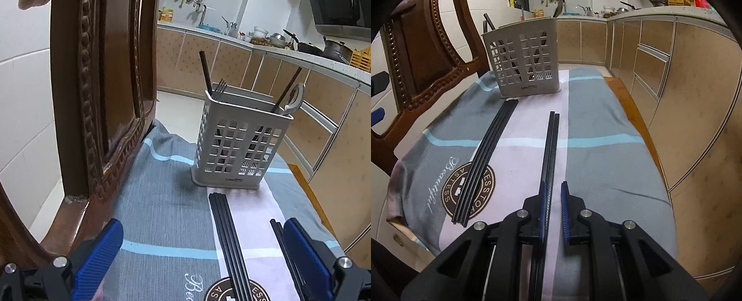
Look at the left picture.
A straight line from the metal fork at [218, 86] to the metal spoon at [296, 98] would be 13.7 cm long.
A straight line from the spot at [86, 154] to the spot at [194, 52] would be 215.4 cm long.
A straight line from the spot at [241, 44] to the spot at [134, 251] would be 223.9 cm long.
A straight line from the spot at [159, 81] to the spot at [326, 239] would be 223.5 cm long.
Depth comparison of the spot at [194, 52] and the metal fork at [218, 86]: the farther is the spot at [194, 52].
